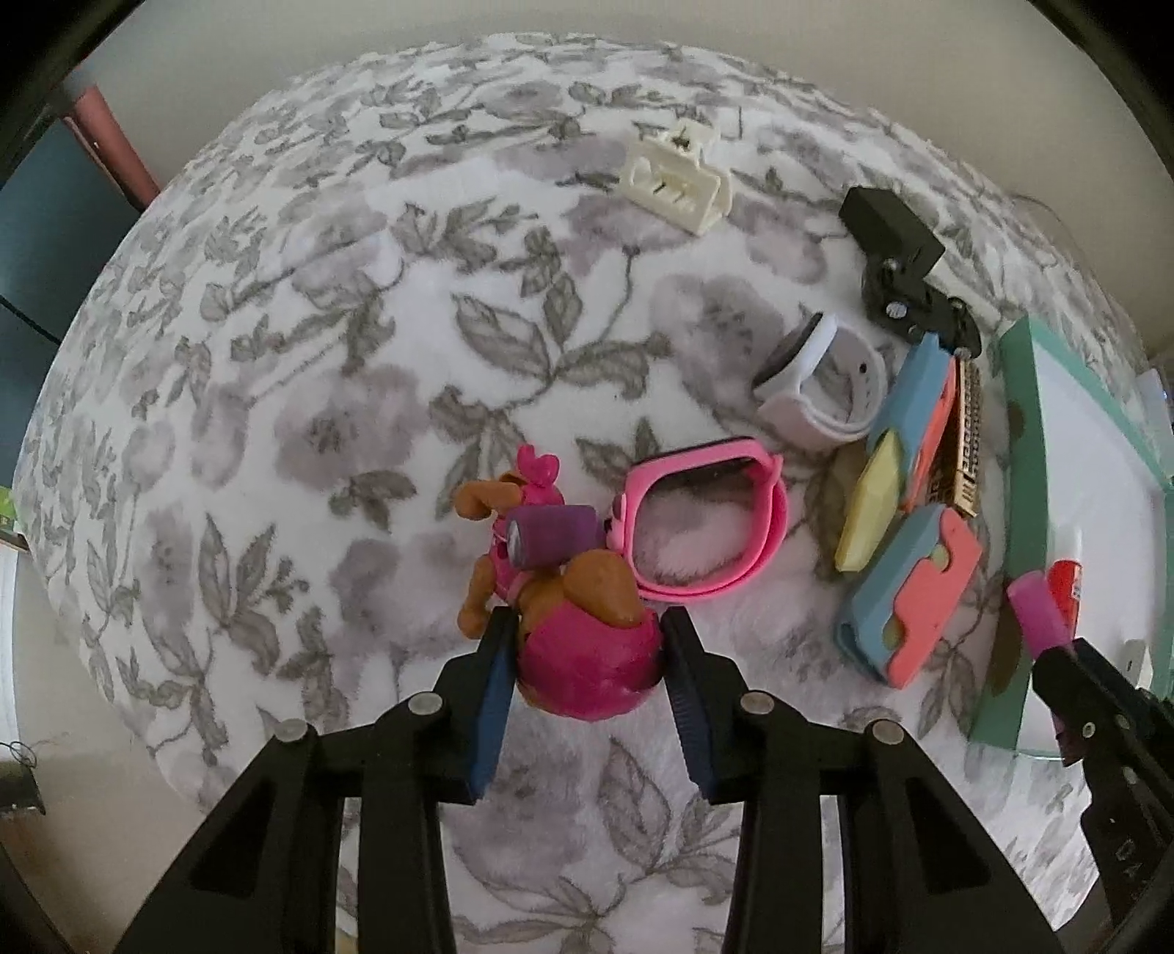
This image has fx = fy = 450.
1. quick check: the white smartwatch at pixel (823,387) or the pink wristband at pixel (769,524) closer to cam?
the pink wristband
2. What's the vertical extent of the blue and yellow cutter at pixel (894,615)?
approx. 0.024 metres
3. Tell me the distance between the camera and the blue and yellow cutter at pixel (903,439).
approx. 0.127 metres
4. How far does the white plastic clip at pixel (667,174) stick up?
approx. 0.044 metres
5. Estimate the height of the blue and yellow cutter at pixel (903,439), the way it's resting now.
approx. 0.035 metres
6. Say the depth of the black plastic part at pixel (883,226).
approx. 0.163 metres
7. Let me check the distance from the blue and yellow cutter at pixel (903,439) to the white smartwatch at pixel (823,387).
approx. 0.051 metres
